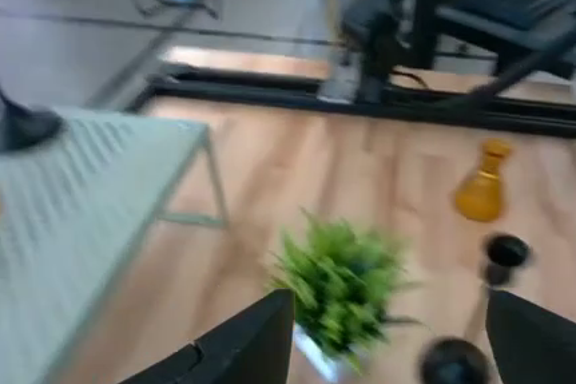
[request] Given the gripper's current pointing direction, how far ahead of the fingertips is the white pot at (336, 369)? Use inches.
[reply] 8.0 in
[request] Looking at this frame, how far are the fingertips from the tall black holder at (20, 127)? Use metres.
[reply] 0.430 m
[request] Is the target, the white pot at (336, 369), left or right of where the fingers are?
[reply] left
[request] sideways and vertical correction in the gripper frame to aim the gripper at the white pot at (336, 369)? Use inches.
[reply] 1.0 in to the left and 6.9 in down
